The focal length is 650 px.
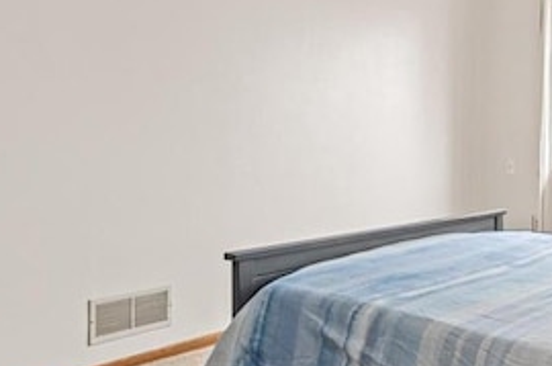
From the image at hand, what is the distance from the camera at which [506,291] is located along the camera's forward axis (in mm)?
1811

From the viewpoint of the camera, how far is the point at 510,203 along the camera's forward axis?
4.94 metres

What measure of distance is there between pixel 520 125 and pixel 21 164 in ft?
11.8

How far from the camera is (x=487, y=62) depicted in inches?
199

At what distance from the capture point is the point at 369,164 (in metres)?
4.31

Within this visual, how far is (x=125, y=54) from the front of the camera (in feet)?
10.2

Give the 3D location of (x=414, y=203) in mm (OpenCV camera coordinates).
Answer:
(1012, 145, 4651)

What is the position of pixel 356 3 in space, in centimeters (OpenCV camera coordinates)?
(54, -119, 417)

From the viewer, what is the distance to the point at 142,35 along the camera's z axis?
10.4 feet

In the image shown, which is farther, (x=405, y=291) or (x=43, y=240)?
(x=43, y=240)

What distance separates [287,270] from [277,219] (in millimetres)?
1596

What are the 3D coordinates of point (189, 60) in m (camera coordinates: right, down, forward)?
(-0.43, -0.63, 3.34)

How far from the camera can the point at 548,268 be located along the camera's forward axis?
2063mm

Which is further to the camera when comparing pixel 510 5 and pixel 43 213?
pixel 510 5

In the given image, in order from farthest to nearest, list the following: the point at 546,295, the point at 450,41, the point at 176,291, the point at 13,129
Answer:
1. the point at 450,41
2. the point at 176,291
3. the point at 13,129
4. the point at 546,295

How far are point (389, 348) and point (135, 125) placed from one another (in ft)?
6.32

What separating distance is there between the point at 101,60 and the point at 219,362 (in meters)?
1.61

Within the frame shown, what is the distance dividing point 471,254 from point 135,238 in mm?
1637

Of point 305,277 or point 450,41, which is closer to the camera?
point 305,277

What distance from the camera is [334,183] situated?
4.10 m

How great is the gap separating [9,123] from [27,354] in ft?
3.12

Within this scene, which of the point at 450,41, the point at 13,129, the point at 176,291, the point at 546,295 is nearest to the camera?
the point at 546,295

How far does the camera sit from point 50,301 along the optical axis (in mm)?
2956
